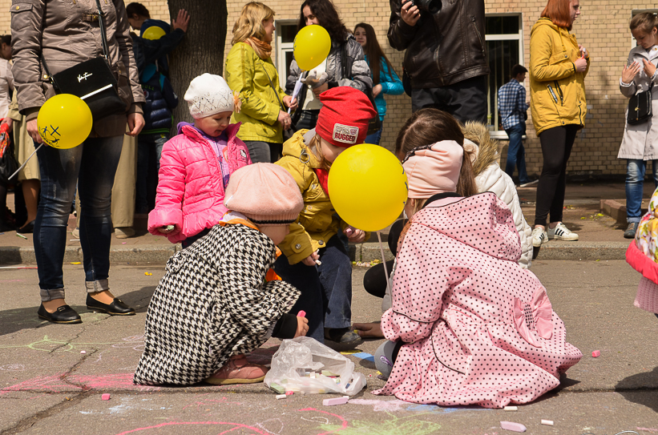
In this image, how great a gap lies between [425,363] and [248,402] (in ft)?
2.32

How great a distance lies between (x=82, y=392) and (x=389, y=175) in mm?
1530

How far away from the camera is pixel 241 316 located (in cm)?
304

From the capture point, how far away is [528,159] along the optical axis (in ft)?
45.9

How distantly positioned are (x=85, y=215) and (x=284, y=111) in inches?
86.8

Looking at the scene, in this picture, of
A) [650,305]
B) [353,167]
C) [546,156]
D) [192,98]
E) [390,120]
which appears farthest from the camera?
[390,120]

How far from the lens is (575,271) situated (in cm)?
590

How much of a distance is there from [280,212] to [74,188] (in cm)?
168

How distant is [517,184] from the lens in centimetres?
1367

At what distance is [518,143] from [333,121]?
10.0 metres

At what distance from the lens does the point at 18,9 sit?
418 cm

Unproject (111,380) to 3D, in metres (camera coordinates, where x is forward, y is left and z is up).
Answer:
(3.26, 0.94, -0.70)

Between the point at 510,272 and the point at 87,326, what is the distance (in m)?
2.50

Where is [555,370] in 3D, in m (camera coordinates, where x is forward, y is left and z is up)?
(2.97, -0.88, -0.59)

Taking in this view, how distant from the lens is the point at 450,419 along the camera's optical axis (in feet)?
8.88

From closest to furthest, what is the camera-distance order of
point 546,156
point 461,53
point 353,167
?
point 353,167, point 461,53, point 546,156

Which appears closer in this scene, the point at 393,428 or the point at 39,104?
the point at 393,428

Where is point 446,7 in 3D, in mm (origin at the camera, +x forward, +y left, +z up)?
(5260, -809, 1443)

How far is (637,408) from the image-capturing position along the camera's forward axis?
2.77 metres

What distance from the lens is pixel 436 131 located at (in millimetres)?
3315

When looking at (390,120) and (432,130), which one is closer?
(432,130)

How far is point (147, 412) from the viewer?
9.29ft

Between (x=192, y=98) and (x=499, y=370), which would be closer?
(x=499, y=370)
